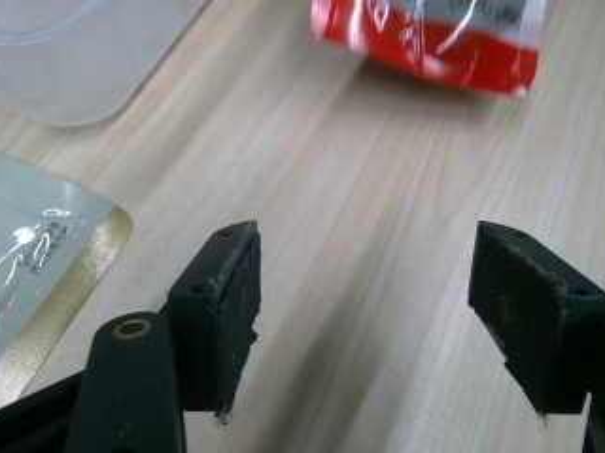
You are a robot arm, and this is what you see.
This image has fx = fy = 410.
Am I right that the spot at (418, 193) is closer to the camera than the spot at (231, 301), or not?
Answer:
No
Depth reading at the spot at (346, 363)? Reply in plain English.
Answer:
Relative to the camera, the spot at (346, 363) sits at a depth of 13 cm.
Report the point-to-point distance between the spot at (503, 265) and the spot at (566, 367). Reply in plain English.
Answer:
From the spot at (503, 265) to the spot at (566, 367) it is 2 cm.
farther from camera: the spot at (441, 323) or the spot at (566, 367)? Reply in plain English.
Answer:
Between the spot at (566, 367) and the spot at (441, 323), the one that lies farther from the camera is the spot at (441, 323).
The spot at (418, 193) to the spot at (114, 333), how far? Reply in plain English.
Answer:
In the real scene, the spot at (418, 193) and the spot at (114, 333) are separated by 12 cm, point to point.
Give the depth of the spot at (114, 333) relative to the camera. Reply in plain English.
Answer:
The spot at (114, 333) appears at a camera distance of 7 cm.
